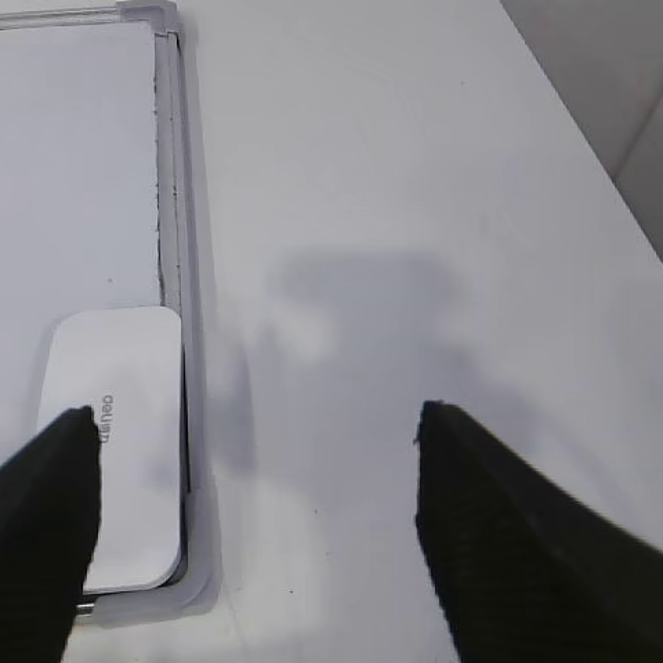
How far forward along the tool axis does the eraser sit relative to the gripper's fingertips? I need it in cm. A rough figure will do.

14 cm.

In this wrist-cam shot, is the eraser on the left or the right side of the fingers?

Left.

